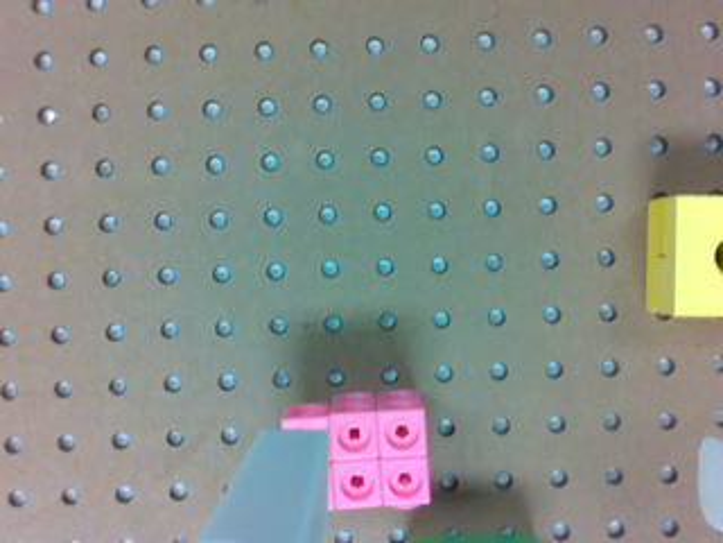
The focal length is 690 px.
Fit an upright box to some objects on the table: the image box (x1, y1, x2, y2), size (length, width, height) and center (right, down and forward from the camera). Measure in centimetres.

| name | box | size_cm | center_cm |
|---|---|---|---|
| pink plastic block | [377, 389, 427, 459] | [2.1, 1.8, 3.9] | [1.6, 6.2, 29.5] |
| pink plastic block | [330, 391, 380, 462] | [2.1, 1.9, 3.8] | [-0.3, 6.4, 29.5] |

